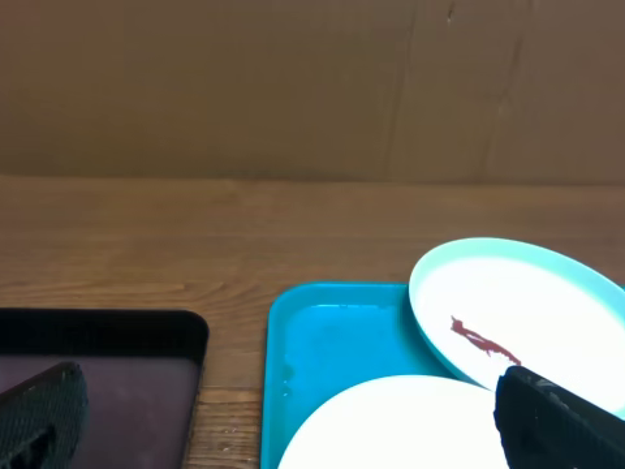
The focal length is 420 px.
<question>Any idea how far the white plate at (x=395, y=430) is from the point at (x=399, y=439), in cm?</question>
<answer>Best guess: 0.6 centimetres.</answer>
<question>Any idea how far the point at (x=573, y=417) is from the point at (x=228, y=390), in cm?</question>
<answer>Best guess: 25.4 centimetres.</answer>
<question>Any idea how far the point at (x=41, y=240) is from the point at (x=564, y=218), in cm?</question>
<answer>Best guess: 61.9 centimetres.</answer>
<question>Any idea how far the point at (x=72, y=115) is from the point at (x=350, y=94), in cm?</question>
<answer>Best guess: 38.4 centimetres.</answer>
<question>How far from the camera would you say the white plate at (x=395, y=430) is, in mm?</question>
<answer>The white plate at (x=395, y=430) sits about 267 millimetres away.</answer>
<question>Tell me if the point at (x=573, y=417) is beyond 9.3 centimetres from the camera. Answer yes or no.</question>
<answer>No</answer>
